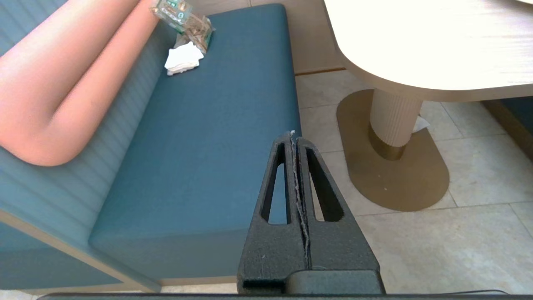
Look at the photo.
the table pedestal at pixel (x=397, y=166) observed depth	115.7 centimetres.
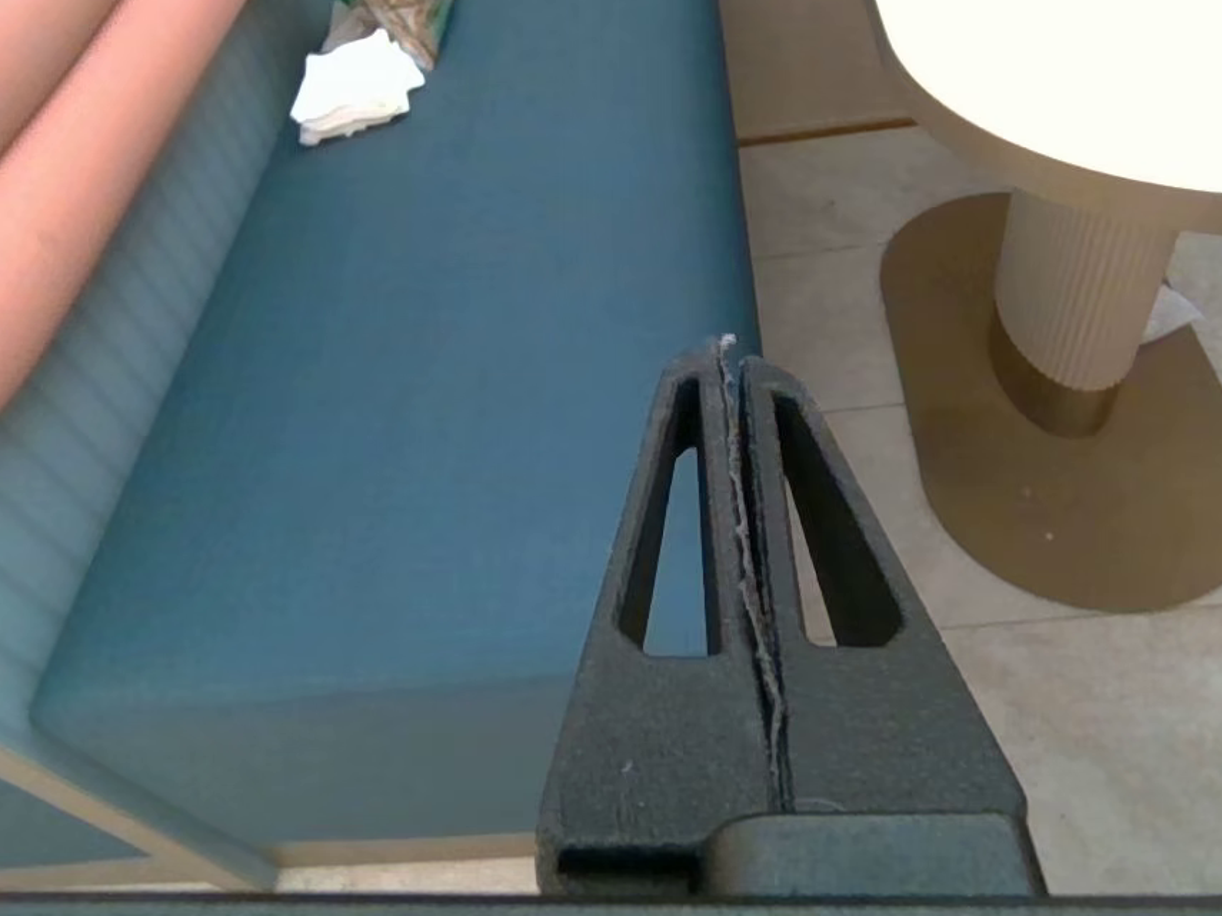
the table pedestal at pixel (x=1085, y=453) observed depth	116.0 centimetres.
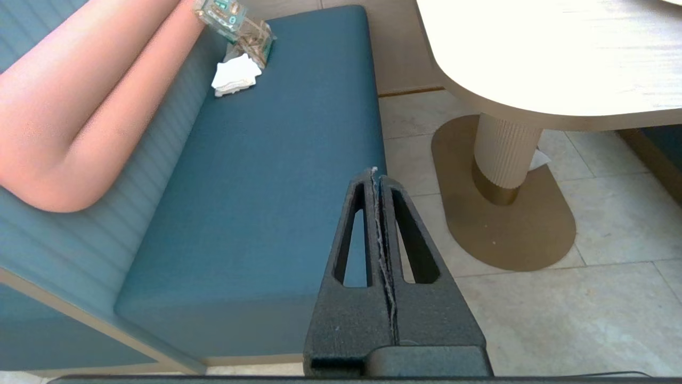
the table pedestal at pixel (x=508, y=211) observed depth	116.1 centimetres.
